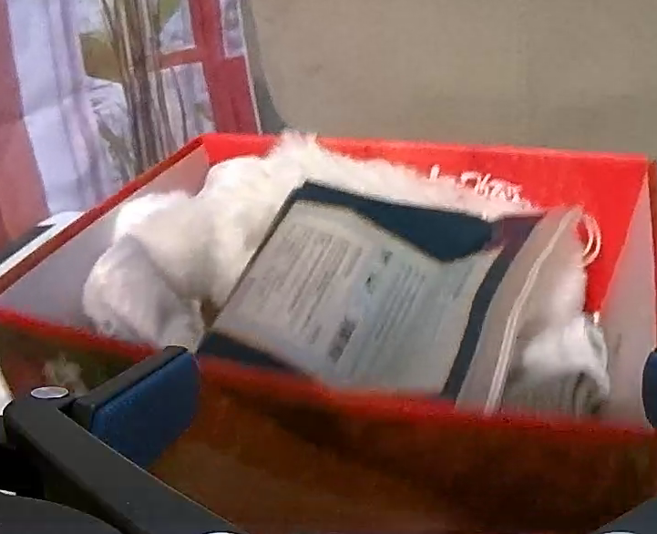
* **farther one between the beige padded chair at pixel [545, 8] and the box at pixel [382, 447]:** the beige padded chair
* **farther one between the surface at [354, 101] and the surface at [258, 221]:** the surface at [354, 101]
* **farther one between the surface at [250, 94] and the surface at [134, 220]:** the surface at [250, 94]
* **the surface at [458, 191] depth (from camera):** 0.40 m
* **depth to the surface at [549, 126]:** 0.41 m
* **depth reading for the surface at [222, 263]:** 0.38 m
